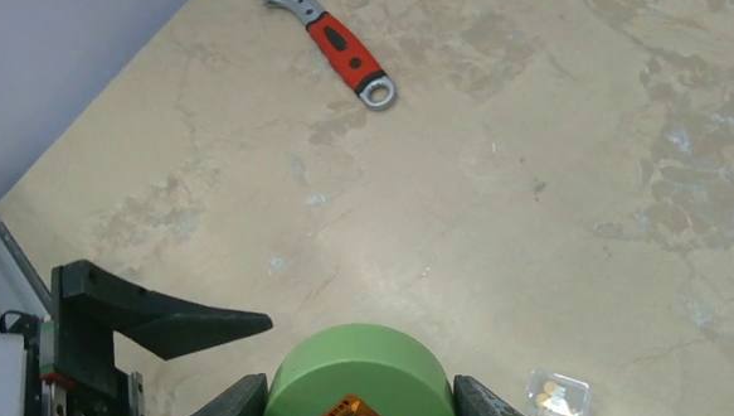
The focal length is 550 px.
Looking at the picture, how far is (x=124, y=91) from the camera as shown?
63.4 cm

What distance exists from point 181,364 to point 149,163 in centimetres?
22.3

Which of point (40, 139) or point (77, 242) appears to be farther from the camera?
point (40, 139)

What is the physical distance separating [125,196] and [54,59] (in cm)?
18.8

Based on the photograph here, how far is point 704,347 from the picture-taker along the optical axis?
355 mm

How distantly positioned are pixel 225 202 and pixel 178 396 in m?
0.18

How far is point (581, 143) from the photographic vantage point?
43.8cm

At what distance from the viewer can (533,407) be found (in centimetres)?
36.6

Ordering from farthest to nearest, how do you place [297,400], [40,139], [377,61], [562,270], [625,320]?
[40,139] → [377,61] → [562,270] → [625,320] → [297,400]

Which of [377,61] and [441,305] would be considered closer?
[441,305]

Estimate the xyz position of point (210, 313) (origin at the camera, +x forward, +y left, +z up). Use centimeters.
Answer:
(32.2, 9.3, -6.3)

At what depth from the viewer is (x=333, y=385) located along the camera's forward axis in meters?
0.12

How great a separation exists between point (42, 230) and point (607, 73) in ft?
1.91

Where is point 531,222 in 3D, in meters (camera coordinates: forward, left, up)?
(0.425, -0.128, -0.012)

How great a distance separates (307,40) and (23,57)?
0.31m

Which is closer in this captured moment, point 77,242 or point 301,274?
point 301,274

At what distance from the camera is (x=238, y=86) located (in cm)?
58.0

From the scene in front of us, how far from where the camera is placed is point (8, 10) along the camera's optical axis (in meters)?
0.56

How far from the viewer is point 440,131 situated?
1.584 feet

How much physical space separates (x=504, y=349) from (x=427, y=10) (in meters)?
0.33

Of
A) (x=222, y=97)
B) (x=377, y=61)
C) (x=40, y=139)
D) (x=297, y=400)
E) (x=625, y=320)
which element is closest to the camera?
(x=297, y=400)

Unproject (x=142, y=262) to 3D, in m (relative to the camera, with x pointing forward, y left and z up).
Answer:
(0.530, 0.218, -0.054)

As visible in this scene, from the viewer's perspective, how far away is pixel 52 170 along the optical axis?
24.46 inches
